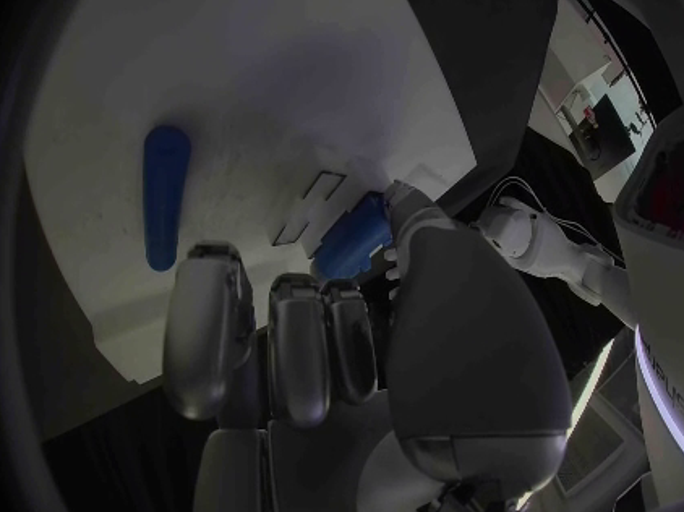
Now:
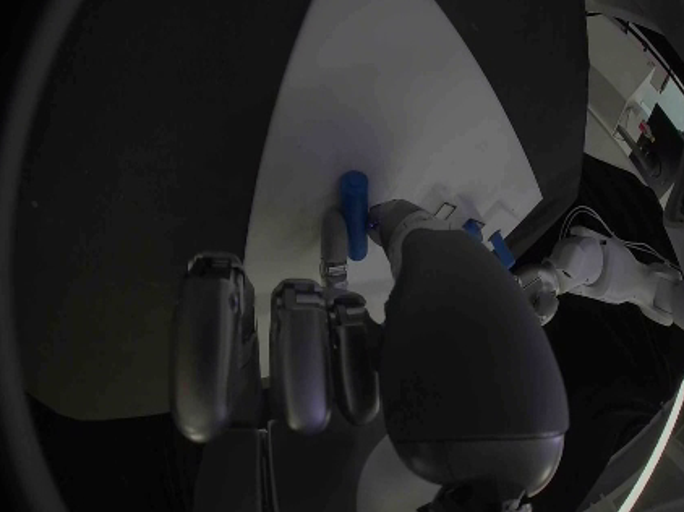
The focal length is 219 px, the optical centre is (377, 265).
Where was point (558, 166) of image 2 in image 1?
[498, 133]
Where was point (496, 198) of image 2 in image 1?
[416, 163]
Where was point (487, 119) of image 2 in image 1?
[397, 47]
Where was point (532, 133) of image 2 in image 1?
[470, 86]
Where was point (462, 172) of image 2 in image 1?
[357, 127]
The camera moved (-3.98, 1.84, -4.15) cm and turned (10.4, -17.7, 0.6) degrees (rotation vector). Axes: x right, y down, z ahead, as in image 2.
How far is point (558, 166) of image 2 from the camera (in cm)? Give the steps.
In image 1: (498, 133)
Lens distortion: too large to triangulate
Depth by eye ≈ 24.1 cm
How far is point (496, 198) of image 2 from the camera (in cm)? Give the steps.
In image 1: (416, 163)
Lens distortion: too large to triangulate
Depth by eye ≈ 20.2 cm
